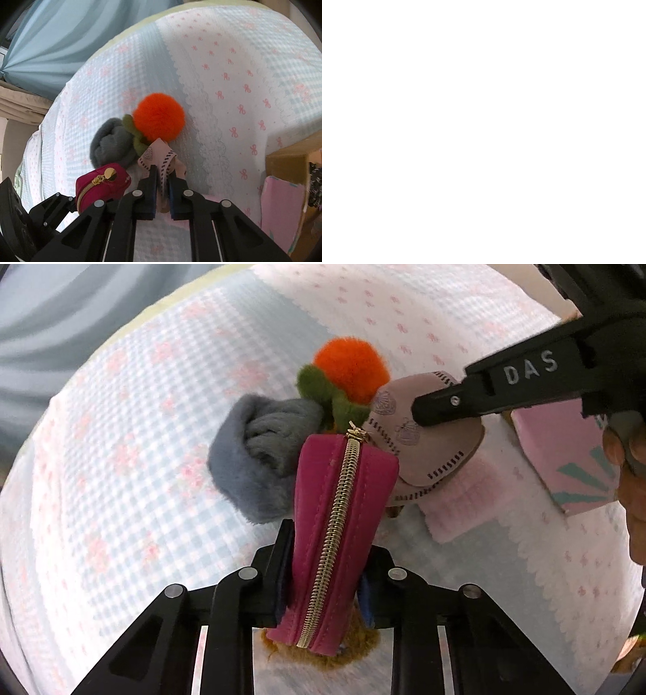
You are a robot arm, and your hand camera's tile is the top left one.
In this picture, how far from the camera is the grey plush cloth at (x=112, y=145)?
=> 16.3 cm.
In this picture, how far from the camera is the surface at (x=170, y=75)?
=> 20.2 cm.
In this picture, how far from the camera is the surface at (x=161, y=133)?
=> 15.0 cm.
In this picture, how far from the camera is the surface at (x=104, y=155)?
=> 16.1 cm.
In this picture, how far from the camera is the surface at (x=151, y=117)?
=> 14.5 cm.
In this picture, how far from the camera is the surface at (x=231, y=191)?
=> 13.5 cm.
